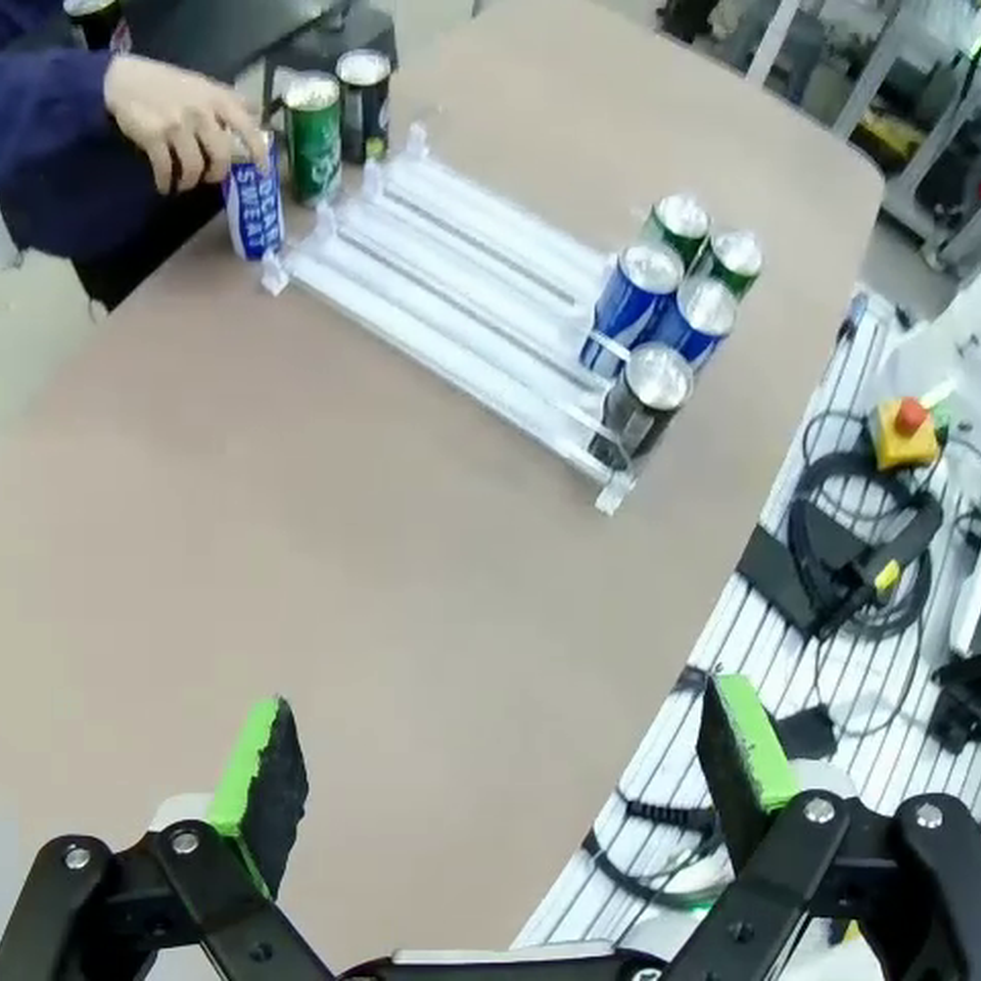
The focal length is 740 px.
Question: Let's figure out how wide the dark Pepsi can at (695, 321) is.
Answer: 4.6cm.

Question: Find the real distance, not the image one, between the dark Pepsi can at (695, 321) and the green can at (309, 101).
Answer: 38.2cm.

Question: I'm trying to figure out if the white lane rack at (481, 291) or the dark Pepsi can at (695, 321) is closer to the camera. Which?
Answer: The dark Pepsi can.

